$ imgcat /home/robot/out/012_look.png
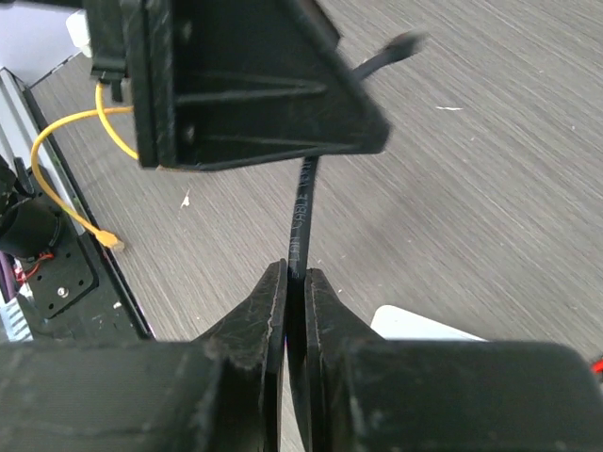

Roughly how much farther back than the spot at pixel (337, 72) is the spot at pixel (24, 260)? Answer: 32.4 cm
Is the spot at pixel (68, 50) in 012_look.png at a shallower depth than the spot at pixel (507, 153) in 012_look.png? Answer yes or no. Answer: no
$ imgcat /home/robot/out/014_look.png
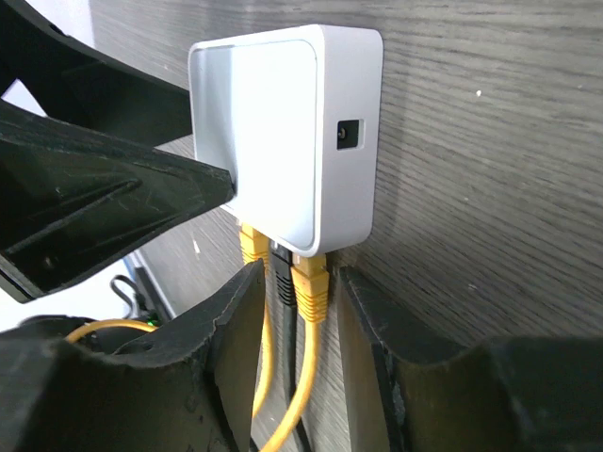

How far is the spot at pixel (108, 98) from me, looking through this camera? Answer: 19.9 cm
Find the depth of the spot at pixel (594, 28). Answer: 7.5 cm
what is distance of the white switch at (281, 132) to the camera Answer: 12.7 cm
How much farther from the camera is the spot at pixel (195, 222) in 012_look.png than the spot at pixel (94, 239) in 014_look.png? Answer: 28.2 cm
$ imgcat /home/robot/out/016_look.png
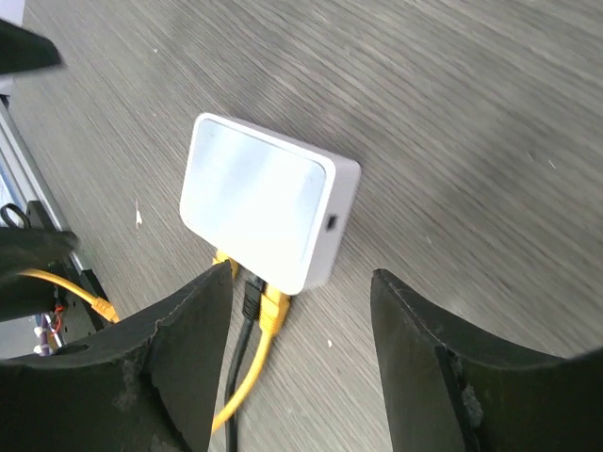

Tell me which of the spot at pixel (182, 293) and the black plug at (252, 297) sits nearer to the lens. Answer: the spot at pixel (182, 293)
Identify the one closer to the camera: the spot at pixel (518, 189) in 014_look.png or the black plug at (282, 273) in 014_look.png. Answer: the spot at pixel (518, 189) in 014_look.png
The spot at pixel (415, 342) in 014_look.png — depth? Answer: 7.7 cm
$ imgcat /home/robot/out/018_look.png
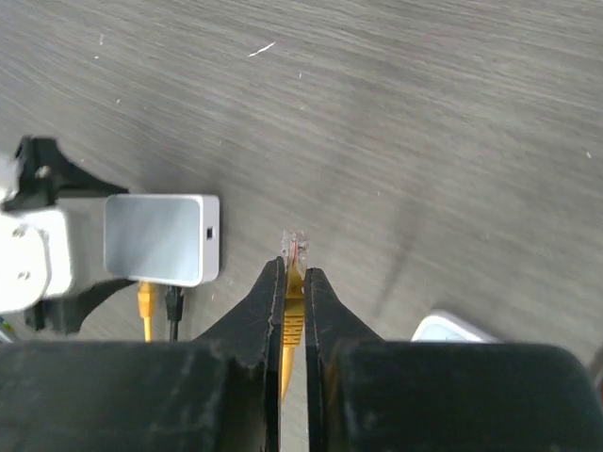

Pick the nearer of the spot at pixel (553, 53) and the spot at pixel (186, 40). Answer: the spot at pixel (553, 53)
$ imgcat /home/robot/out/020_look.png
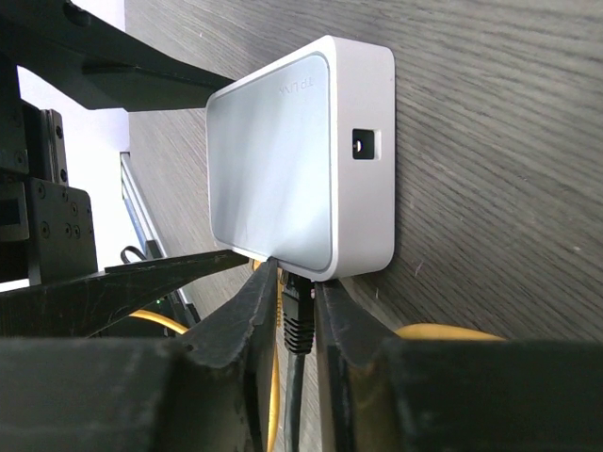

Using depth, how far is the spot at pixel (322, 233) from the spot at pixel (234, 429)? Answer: 6.1 cm
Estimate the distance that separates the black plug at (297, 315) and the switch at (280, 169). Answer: 5.1 cm
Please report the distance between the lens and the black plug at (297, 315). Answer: 14.2 cm
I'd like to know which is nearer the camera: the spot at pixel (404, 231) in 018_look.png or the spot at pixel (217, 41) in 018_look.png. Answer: the spot at pixel (404, 231) in 018_look.png
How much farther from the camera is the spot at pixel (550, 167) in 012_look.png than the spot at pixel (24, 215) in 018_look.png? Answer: 17.3 cm
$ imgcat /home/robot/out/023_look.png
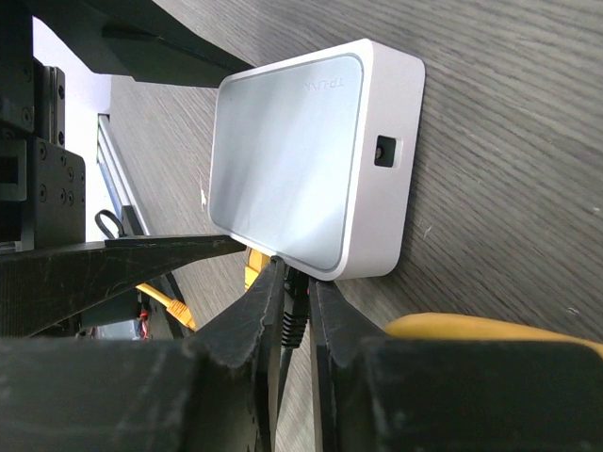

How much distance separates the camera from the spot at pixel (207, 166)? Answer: 26.6 cm
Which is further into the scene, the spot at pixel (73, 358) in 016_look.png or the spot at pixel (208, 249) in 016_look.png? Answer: the spot at pixel (208, 249) in 016_look.png
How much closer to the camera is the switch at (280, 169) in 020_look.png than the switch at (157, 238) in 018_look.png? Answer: 19.4 cm
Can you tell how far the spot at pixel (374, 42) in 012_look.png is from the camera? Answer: 46.0 cm
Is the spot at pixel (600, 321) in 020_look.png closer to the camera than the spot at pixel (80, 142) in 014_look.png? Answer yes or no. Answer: yes
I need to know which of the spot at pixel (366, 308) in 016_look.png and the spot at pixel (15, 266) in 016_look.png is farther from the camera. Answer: the spot at pixel (366, 308) in 016_look.png
